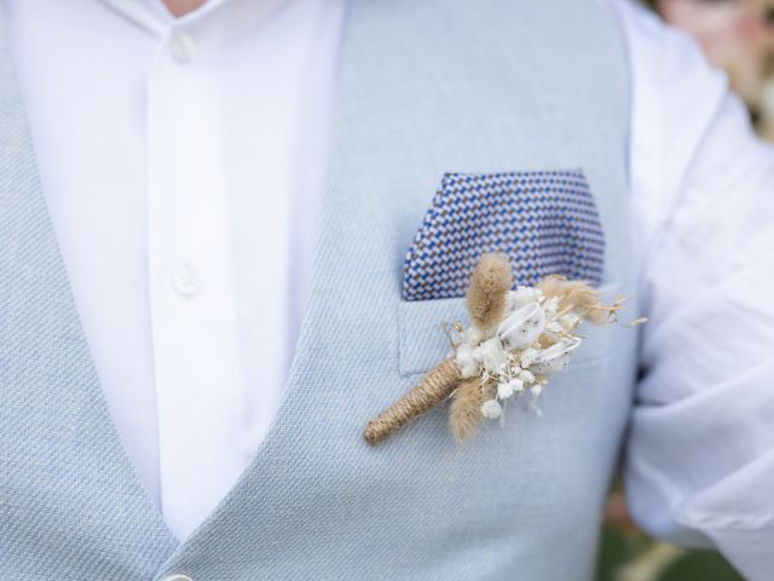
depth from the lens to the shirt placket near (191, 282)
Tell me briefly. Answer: About 67.5 cm from the camera.
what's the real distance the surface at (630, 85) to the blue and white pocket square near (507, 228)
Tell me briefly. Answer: Close to 13.4 cm.
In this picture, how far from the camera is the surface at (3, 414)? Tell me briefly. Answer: Depth: 61.5 cm.
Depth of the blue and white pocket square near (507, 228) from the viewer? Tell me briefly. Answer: That's 68.9 cm.
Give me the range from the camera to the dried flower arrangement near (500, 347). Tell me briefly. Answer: That's 63.8 cm.
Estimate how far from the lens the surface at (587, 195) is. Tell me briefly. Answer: The camera is 71.4 cm from the surface at (587, 195).
